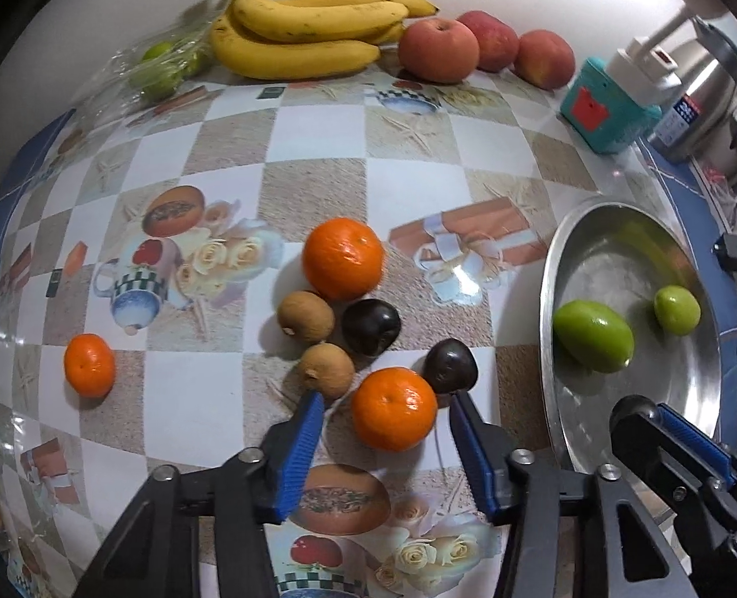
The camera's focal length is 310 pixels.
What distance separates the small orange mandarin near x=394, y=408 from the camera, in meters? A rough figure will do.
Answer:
0.11
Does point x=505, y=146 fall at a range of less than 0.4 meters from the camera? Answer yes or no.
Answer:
Yes.
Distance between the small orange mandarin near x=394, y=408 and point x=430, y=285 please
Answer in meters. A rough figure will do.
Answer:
0.08
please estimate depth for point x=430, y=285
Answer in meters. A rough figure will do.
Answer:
0.16
